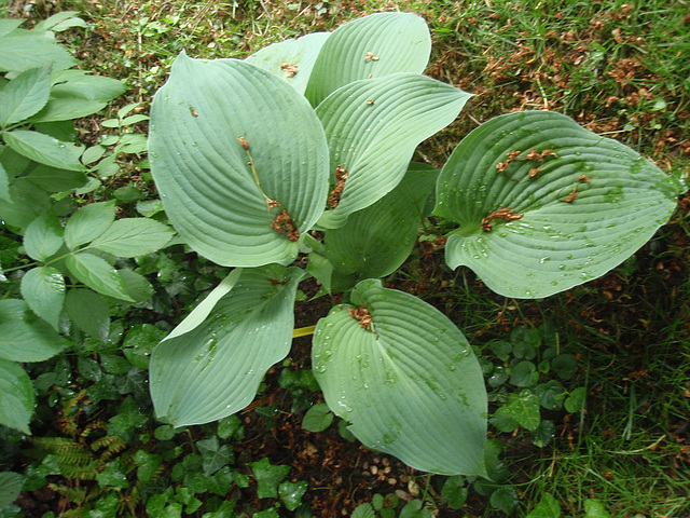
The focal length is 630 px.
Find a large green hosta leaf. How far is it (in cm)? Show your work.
Position in the image: (550, 204)
Edges: (436, 208), (675, 200)
Apparent span = sqrt((675 - 436)^2 + (208 - 200)^2) = 239 px
Physical span: about 24.9 cm
Depth = focal length * physical span / apparent span = 630 * 24.9 / 239 = 65.6 cm
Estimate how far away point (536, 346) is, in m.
0.79
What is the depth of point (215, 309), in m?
0.71
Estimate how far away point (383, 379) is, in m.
0.66
